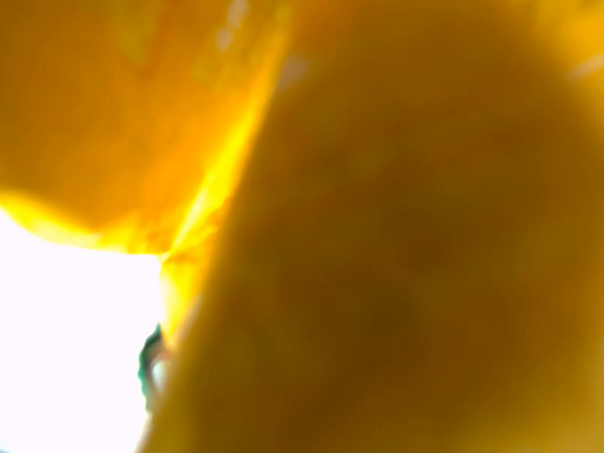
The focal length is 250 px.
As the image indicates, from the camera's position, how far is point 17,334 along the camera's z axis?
0.494 ft

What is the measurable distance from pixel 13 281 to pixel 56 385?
70mm

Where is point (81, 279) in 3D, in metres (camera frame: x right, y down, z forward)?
(-0.126, 0.028, 0.139)

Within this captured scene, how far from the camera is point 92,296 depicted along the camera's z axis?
14.1 centimetres

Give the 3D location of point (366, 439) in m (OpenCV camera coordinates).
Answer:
(0.012, 0.036, 0.045)

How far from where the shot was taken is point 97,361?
0.149 metres

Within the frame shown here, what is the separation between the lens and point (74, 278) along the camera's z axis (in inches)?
5.48

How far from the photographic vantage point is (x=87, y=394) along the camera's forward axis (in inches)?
6.10

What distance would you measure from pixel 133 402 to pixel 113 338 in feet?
0.142

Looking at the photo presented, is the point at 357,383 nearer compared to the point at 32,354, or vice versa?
the point at 357,383

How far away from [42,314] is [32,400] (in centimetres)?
6.8

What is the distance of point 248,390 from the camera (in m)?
0.049

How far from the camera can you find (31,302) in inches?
5.71

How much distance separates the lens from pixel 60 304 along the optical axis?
0.143 m

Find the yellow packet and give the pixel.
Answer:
(409,235)
